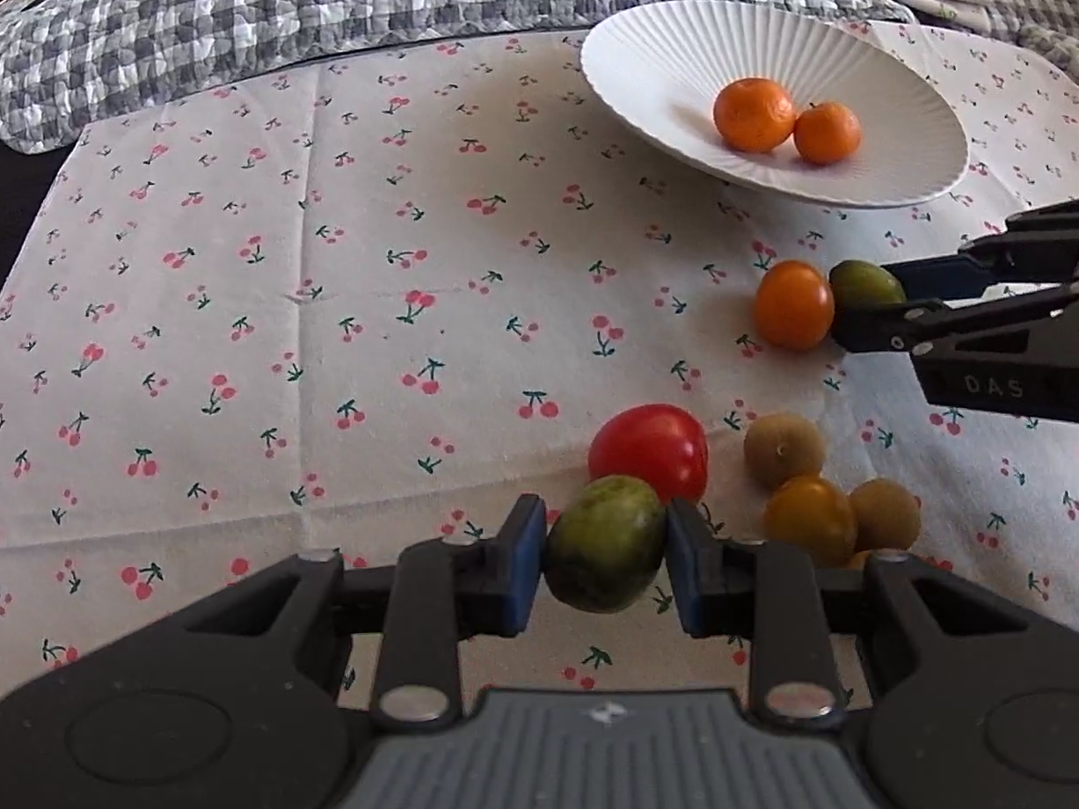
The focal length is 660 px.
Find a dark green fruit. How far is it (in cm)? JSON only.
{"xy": [602, 557], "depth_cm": 13.5}
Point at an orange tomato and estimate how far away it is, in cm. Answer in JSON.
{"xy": [792, 310], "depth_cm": 24.6}
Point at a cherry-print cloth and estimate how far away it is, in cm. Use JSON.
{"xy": [358, 302], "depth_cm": 25.5}
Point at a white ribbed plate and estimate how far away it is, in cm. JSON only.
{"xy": [656, 64], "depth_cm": 34.7}
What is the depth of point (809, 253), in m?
0.293
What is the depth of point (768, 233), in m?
0.298
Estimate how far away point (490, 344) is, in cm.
24.8
